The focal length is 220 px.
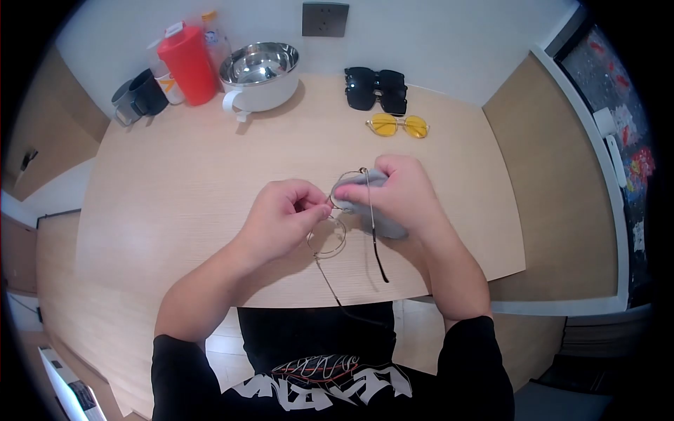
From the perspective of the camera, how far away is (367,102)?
407 millimetres

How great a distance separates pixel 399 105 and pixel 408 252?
0.326m

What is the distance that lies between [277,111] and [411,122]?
277mm

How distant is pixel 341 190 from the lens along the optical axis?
25.5 centimetres

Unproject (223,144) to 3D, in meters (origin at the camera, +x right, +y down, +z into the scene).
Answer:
(-0.204, -0.153, 0.356)

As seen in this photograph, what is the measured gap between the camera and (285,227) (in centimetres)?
22.0

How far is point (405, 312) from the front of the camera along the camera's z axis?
1.106 m

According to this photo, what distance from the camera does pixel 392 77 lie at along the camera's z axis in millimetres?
416

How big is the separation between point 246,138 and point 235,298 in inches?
11.19

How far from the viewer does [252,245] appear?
0.217 metres

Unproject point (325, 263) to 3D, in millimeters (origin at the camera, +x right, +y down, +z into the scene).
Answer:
(-8, 61, 332)

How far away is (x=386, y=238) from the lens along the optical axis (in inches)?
13.67

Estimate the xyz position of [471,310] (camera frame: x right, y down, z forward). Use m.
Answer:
(0.219, 0.133, 0.264)

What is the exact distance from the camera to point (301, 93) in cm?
39.9

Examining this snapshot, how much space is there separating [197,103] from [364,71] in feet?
1.267

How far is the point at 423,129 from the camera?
0.408 metres
